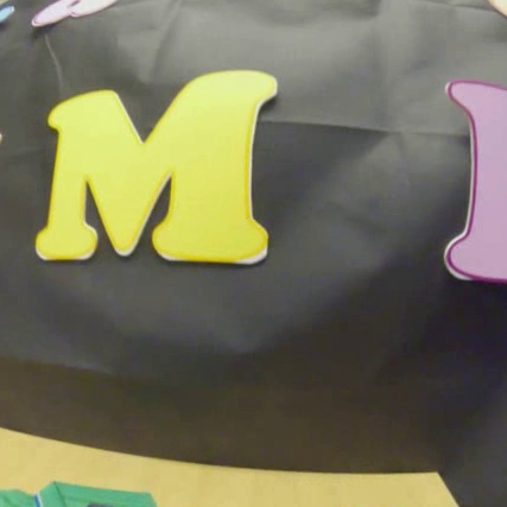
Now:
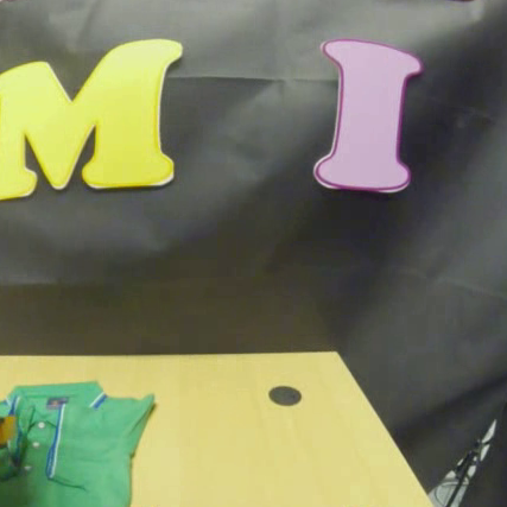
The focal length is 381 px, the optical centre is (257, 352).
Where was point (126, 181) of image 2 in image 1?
[207, 253]
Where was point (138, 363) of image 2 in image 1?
[202, 474]
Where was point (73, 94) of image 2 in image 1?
[144, 134]
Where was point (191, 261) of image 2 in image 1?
[284, 364]
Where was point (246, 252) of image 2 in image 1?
[354, 356]
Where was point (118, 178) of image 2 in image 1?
[196, 249]
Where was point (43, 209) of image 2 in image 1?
[105, 278]
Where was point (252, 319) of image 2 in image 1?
[350, 436]
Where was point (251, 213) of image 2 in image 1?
[364, 306]
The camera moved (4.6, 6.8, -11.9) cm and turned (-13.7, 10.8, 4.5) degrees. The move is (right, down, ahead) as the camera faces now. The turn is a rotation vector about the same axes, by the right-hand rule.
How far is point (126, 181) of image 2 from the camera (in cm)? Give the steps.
In image 1: (207, 253)
Lens distortion: too large to triangulate
Depth by eye ≈ 50.3 cm
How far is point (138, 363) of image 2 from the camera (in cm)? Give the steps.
In image 1: (202, 474)
Lens distortion: too large to triangulate
Depth by eye ≈ 68.7 cm
